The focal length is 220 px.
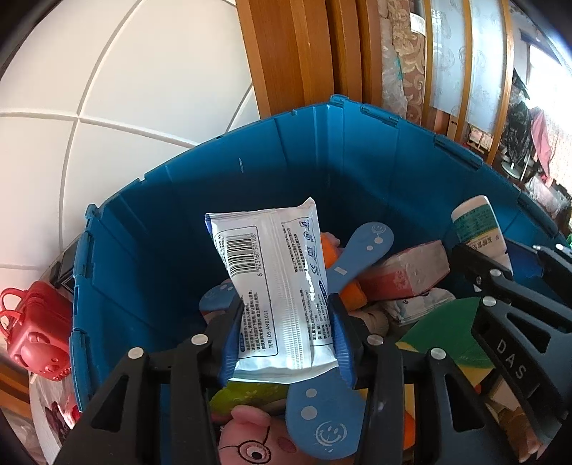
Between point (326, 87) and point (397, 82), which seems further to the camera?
point (397, 82)

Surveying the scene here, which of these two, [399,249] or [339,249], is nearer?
[339,249]

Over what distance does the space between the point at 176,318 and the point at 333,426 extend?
250mm

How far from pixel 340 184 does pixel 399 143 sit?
6.12 inches

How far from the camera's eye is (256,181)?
31.9cm

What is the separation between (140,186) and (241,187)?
0.147 metres

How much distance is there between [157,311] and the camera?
22.8cm

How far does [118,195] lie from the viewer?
0.722ft

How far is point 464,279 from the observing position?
0.697ft

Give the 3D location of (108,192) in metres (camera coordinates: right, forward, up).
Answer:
(-0.449, 0.414, 0.124)

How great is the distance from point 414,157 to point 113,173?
2.009 feet

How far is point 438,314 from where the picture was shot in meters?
0.150

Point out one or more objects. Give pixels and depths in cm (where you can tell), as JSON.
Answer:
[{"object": "red toy bag", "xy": [32, 333]}, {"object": "blue bin", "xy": [322, 150], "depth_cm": 34.8}, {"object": "white wet-wipe packet", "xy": [275, 286], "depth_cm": 10.1}, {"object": "blue plastic boomerang toy", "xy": [358, 258], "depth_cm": 23.7}, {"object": "pink plush", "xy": [250, 440]}, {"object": "white tiled wall", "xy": [107, 89]}]

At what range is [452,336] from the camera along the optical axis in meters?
0.118

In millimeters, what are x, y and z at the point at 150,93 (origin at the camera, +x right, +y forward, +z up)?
(-314, 354, 344)

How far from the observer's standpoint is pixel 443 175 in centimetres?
19.5

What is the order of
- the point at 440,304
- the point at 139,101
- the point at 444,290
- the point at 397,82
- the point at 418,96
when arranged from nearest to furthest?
the point at 440,304
the point at 444,290
the point at 139,101
the point at 397,82
the point at 418,96

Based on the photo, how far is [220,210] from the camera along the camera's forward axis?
31.3 centimetres
